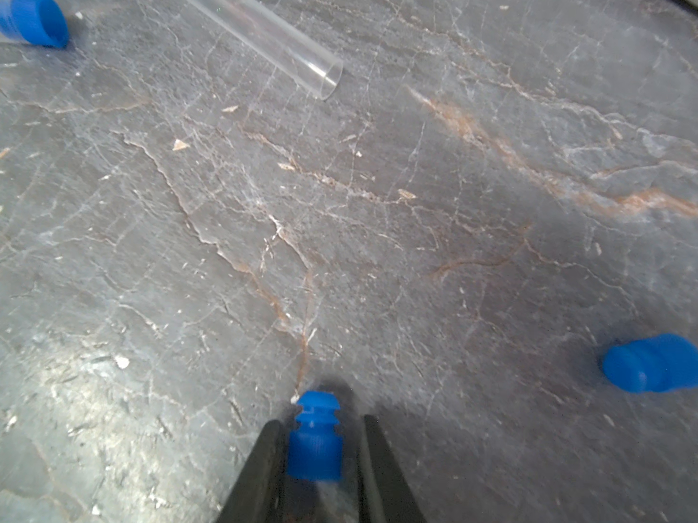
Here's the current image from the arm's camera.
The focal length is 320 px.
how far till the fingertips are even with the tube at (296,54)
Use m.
Approximately 0.097 metres
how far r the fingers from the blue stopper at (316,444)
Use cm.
Approximately 0.5 centimetres
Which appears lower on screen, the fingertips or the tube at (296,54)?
The fingertips
